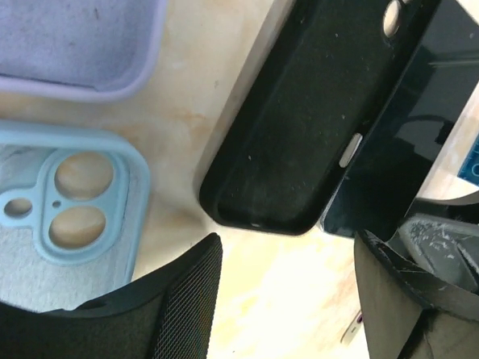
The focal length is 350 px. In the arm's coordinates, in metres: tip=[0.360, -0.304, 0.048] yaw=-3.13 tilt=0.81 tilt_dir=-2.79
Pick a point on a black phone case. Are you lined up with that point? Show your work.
Black phone case: pixel (297, 120)
Spot straight below the gripper: (252, 212)
Gap right in the image: about 0.026 m
Gap up in the image: about 0.039 m
Image right, in the arm's axes = (cos(yaw), sin(yaw)) = (cos(-3.13), sin(-3.13)) = (-1.000, -0.012)
Image up, in the arm's axes = (-sin(yaw), cos(yaw)) = (0.012, -1.000)
Move = gap right * image right + gap up * image up = 0.026 * (-1.000, -0.012) + 0.039 * (0.012, -1.000) = (-0.026, -0.039) m
New position = tip + move = (0.360, -0.304) + (-0.026, -0.039) = (0.334, -0.343) m
Distance to move = sqrt((-0.026)^2 + (-0.039)^2) = 0.047 m
Lined up (within 0.02 m)? 0.047 >= 0.02, so no
